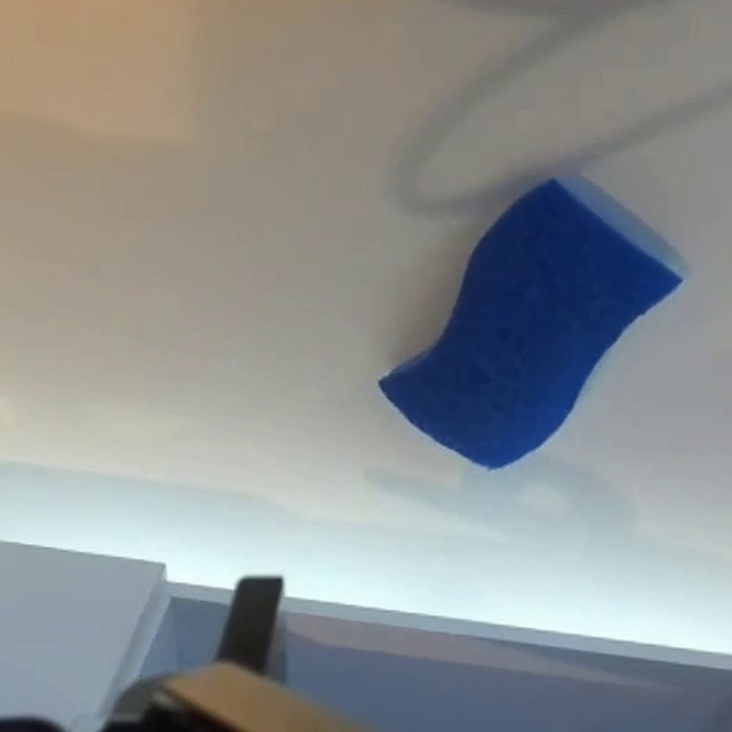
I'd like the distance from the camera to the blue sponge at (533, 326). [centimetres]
Depth: 39.2 cm.
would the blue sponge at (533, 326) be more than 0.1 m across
no
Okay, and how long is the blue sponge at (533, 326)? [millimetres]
Roughly 121 mm.
